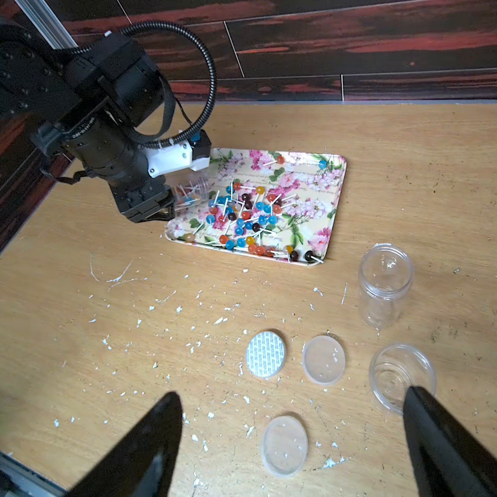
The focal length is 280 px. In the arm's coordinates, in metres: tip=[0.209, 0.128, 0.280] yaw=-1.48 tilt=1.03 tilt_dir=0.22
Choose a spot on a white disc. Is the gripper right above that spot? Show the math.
White disc: at (266, 353)
Where the gripper would land: (336, 423)
Gap right in the picture ≈ -0.087 m
Gap up in the picture ≈ 0.075 m
Picture right, in the arm's axes = (cos(yaw), sin(yaw)) = (cos(-1.48), sin(-1.48)) = (0.091, -0.996)
Picture up, in the arm's axes = (-sin(yaw), cos(yaw)) = (0.996, 0.091)
Move = gap right * picture right + gap up * picture up = -0.087 * (0.091, -0.996) + 0.075 * (0.996, 0.091) = (0.067, 0.093) m
Target = tip + move = (0.209, 0.128) + (0.067, 0.093) = (0.276, 0.221) m
Distance to move = sqrt(0.067^2 + 0.093^2) = 0.115 m
Lined up (within 0.02 m)? 0.115 >= 0.02, so no
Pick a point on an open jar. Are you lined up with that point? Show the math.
Open jar: at (397, 365)
Where the gripper would land: (336, 423)
Gap right in the picture ≈ 0.078 m
Gap up in the picture ≈ 0.057 m
Picture right, in the arm's axes = (cos(yaw), sin(yaw)) = (cos(-1.48), sin(-1.48)) = (0.091, -0.996)
Picture up, in the arm's axes = (-sin(yaw), cos(yaw)) = (0.996, 0.091)
Move = gap right * picture right + gap up * picture up = 0.078 * (0.091, -0.996) + 0.057 * (0.996, 0.091) = (0.064, -0.073) m
Target = tip + move = (0.209, 0.128) + (0.064, -0.073) = (0.273, 0.055) m
Distance to move = sqrt(0.064^2 + (-0.073)^2) = 0.097 m
Lined up (within 0.02 m)? 0.097 >= 0.02, so no
